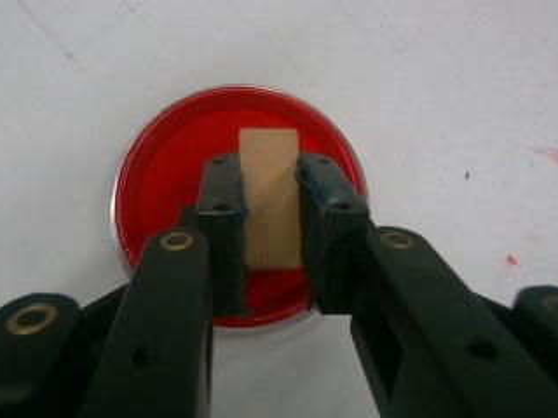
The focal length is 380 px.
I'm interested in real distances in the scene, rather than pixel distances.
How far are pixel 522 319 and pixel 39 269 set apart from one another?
13.2cm

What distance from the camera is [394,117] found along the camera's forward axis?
0.468 feet

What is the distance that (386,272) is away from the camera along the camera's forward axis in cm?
7.0

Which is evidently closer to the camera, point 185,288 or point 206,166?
point 185,288

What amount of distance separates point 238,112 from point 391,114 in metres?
0.058

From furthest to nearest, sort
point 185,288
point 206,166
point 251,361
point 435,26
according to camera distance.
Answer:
1. point 435,26
2. point 251,361
3. point 206,166
4. point 185,288

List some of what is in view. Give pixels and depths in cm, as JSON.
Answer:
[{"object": "pale wooden block", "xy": [269, 197], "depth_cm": 10.1}]

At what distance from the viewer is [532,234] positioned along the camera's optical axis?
0.138 metres

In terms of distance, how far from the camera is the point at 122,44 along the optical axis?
14.0cm

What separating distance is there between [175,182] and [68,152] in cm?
4.6

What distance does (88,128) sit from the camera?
13.2 centimetres

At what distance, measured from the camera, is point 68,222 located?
124mm

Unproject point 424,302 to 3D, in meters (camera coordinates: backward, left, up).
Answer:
(-0.062, -0.023, -0.015)

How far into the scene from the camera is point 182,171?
0.118 metres

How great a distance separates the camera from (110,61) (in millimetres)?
138

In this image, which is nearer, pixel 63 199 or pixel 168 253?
pixel 168 253

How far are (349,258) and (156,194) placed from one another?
0.064 m

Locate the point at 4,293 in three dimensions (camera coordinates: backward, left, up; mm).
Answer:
(-117, 91, -28)
